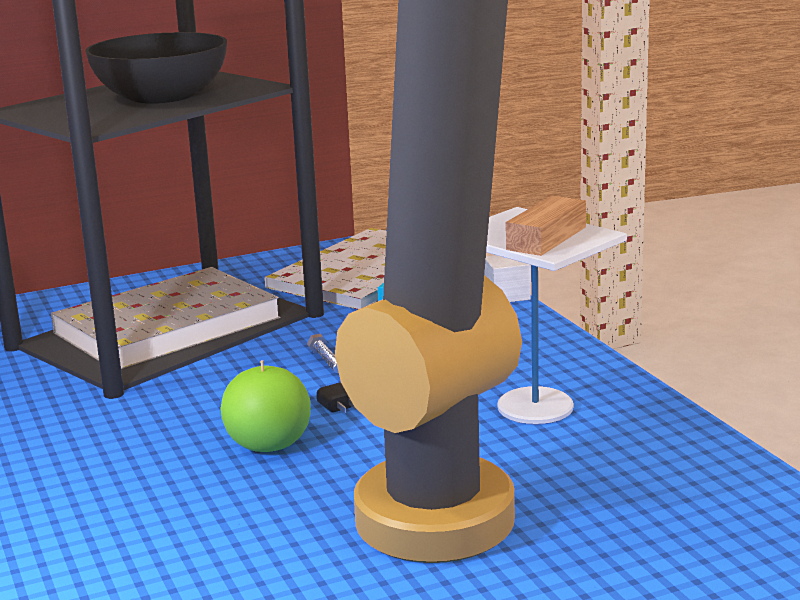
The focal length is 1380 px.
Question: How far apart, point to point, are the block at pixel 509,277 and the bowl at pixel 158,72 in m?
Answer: approx. 0.47 meters

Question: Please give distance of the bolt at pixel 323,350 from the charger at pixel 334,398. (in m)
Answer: approx. 0.13 meters

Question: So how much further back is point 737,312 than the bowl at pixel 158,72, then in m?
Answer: approx. 2.59 meters

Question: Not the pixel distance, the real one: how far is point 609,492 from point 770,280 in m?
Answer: approx. 3.19 meters

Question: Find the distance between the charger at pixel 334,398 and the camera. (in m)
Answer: approx. 1.36 meters

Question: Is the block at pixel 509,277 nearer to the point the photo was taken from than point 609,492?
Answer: no

